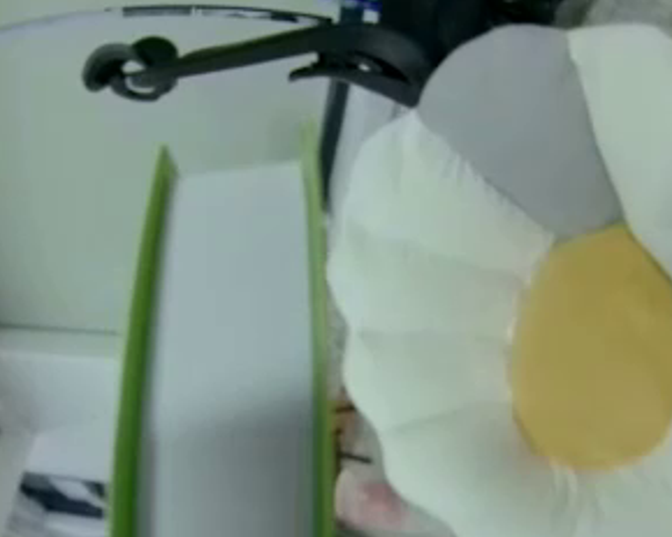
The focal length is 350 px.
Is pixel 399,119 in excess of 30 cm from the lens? Yep.
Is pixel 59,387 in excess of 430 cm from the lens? Nope.
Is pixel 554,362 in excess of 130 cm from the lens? Nope.
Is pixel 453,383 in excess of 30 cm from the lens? Yep.
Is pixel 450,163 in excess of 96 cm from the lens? Nope.
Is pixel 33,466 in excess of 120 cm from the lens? Yep.
